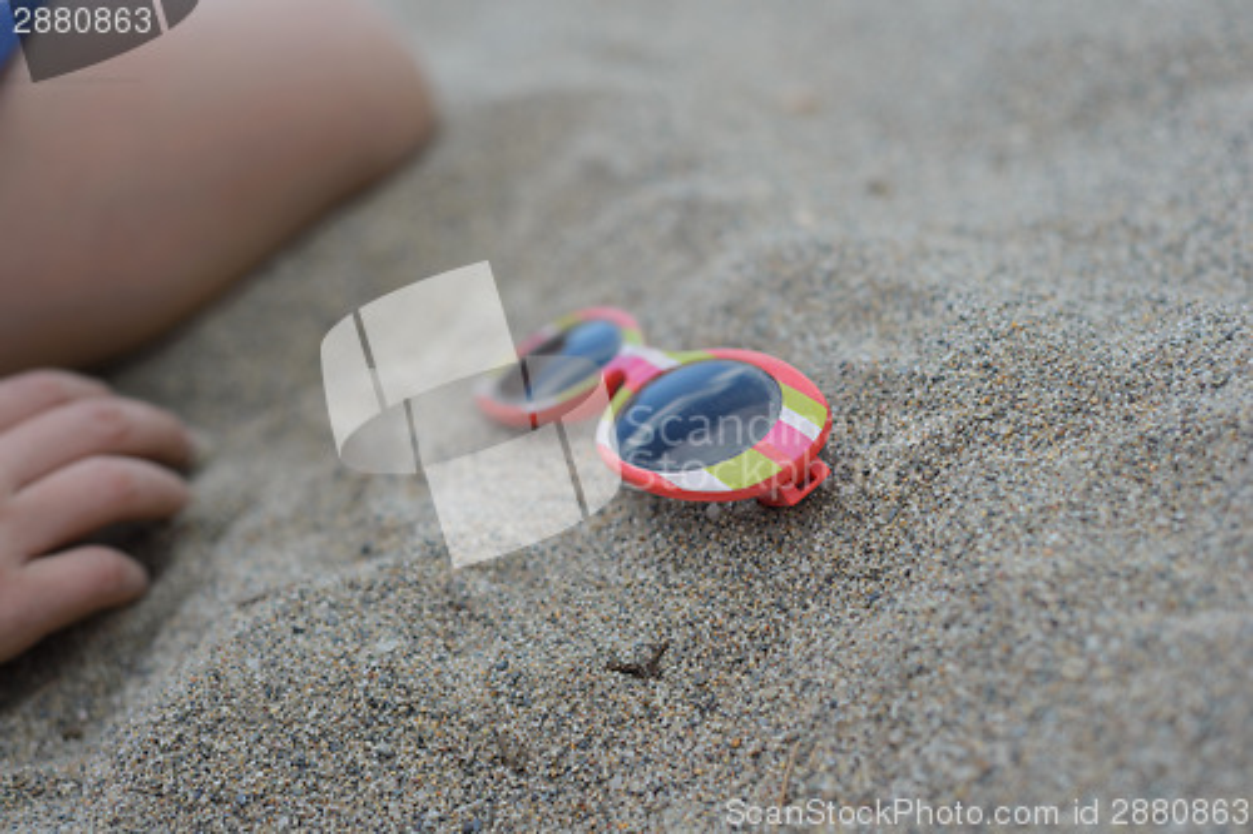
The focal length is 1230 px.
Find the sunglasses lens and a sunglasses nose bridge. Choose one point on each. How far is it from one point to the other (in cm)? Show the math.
Sunglasses lens: at (697, 417), depth ≈ 31.1 cm
Sunglasses nose bridge: at (635, 369), depth ≈ 33.3 cm
Gap in the image plane ≈ 2.0 cm
Depth gap = 33.3 - 31.1 = 2.2 cm
Straight-line distance = √(gap in the image plane² + depth gap²) = √(2.0² + 2.2²) = 3.0 cm
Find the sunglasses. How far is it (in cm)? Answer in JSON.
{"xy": [672, 409], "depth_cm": 31.5}
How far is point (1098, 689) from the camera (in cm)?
24.0
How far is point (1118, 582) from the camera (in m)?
0.253
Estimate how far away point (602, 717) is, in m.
0.280
